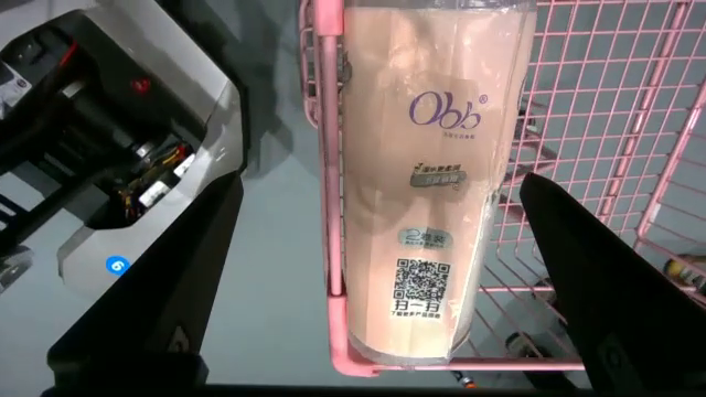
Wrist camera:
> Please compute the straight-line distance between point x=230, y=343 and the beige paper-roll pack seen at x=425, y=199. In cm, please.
125.0 cm
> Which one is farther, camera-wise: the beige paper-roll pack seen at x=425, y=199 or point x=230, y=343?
Point x=230, y=343
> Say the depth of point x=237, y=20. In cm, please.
71.6 cm
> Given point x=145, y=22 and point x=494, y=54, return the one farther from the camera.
Point x=145, y=22
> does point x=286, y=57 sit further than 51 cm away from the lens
Yes
